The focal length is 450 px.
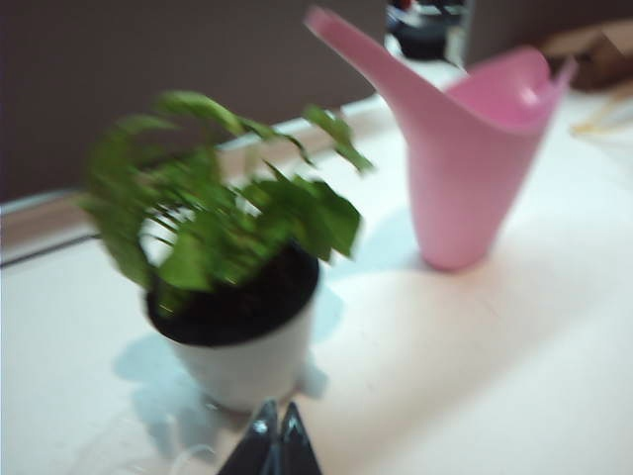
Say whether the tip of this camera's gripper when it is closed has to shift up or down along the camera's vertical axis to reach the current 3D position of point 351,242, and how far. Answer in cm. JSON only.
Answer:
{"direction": "up", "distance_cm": 3.5}

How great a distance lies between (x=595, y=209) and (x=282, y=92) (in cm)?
51.1

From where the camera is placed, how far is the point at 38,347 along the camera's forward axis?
45.4cm

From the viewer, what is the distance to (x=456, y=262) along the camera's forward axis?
506 mm

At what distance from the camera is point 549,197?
627mm

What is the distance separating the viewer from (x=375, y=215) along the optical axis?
0.612 metres

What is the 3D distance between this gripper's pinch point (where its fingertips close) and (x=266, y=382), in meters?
0.266

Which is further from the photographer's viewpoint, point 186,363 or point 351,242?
point 186,363

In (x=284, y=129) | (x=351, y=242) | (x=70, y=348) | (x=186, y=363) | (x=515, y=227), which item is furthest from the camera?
(x=284, y=129)

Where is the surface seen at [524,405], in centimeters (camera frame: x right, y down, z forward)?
(17.0, 14.2, 38.4)

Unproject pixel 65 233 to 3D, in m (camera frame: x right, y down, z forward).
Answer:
(-0.348, -0.008, 0.607)

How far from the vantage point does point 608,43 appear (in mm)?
853

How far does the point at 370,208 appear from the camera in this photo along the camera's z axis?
2.051ft

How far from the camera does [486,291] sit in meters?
0.491

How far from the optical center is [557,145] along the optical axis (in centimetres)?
74.1

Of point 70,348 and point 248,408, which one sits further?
point 70,348

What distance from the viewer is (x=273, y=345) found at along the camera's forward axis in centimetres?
31.1

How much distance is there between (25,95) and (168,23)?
0.208 metres

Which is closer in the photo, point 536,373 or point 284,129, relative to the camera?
point 536,373

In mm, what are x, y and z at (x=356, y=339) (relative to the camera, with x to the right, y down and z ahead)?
(31, 101, 446)

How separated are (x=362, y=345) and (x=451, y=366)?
0.085 m

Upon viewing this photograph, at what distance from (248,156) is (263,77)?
0.427 feet

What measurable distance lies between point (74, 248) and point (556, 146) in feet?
2.421

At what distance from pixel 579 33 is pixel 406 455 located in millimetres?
922

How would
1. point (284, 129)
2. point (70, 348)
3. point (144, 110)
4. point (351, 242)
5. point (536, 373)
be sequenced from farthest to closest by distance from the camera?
point (284, 129) → point (144, 110) → point (70, 348) → point (536, 373) → point (351, 242)

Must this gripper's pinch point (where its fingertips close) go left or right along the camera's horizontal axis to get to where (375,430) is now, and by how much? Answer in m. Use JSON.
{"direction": "right", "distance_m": 0.051}

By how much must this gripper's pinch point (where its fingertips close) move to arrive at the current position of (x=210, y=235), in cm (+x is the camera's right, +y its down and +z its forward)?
(-5.5, -4.0, 15.6)
